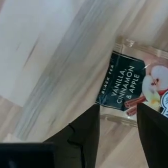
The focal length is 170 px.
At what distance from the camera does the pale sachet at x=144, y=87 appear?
roughly 5 inches

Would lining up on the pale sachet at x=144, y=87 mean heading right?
yes

